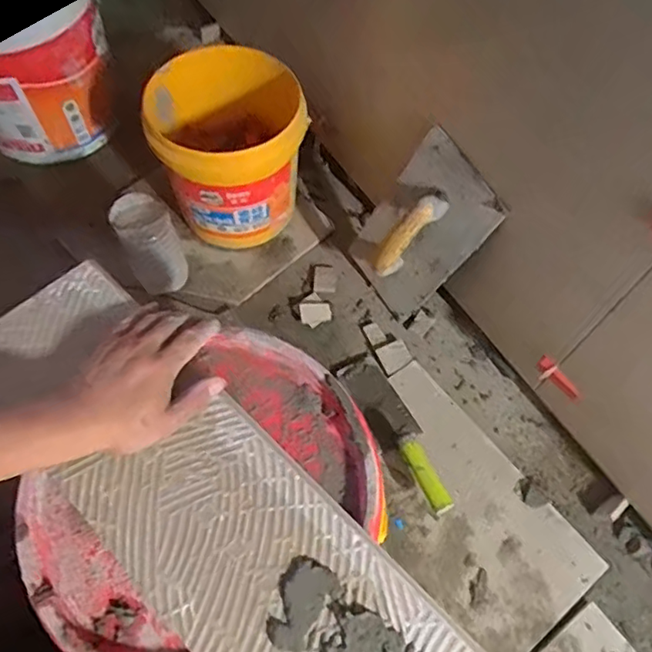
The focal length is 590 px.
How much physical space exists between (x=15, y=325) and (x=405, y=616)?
45.2 centimetres

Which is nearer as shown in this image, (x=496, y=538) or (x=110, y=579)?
(x=110, y=579)

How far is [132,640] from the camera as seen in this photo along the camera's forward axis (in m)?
0.470

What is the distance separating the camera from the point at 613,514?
2.840 ft

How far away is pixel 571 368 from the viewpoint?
0.835 m

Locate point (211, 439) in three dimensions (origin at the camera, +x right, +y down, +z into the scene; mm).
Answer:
(-103, 102, 526)

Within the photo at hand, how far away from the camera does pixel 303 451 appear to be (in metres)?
0.549

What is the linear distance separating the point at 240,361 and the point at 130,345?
108 mm

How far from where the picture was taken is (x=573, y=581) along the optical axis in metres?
0.815

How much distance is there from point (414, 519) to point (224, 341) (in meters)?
0.436

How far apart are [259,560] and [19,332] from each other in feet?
1.090

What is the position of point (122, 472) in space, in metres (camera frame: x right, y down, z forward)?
(-0.174, 0.126, 0.503)

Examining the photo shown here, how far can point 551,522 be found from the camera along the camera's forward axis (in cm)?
84.9

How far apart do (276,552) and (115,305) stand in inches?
11.44

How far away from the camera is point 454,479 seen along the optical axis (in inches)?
34.47

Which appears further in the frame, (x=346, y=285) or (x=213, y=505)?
(x=346, y=285)

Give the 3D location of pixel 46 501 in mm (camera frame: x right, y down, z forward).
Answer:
(-245, 154, 514)

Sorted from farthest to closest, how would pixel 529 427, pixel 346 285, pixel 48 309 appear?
pixel 346 285 > pixel 529 427 > pixel 48 309

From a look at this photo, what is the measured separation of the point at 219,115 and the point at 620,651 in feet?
3.421

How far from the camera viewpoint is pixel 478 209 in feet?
2.624

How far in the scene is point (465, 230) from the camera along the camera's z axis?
846 millimetres

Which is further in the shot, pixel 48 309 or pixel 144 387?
pixel 48 309

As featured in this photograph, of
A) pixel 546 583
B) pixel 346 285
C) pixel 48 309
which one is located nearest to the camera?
pixel 48 309
